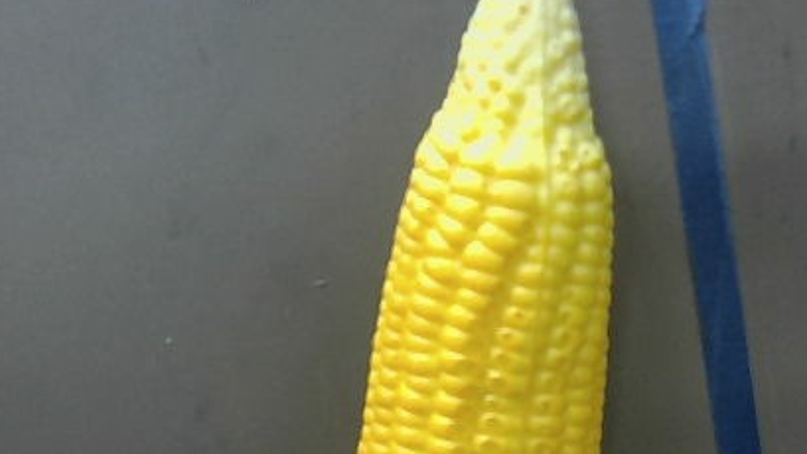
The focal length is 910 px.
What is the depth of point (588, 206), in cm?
16.4
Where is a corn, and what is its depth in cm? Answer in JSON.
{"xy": [482, 421], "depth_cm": 16.5}
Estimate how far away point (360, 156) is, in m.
0.196
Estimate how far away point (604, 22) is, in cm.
18.6
